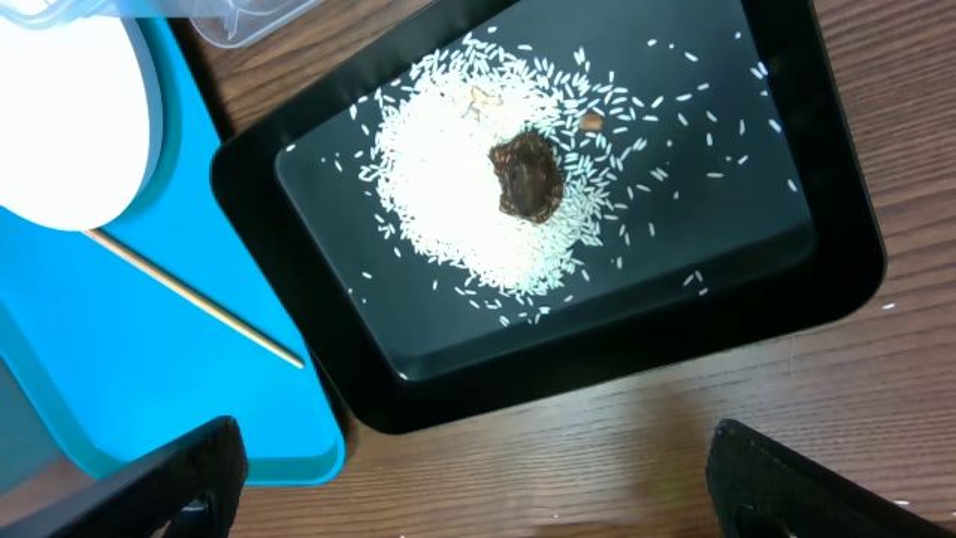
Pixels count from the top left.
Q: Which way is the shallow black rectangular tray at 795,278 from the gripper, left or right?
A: right
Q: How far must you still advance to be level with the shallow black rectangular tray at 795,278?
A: 13.8 centimetres
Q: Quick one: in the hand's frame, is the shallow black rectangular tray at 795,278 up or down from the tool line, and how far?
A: down: 3.0 centimetres
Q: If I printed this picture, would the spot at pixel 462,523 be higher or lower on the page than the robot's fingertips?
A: lower
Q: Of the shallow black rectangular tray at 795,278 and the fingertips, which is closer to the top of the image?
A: the shallow black rectangular tray at 795,278
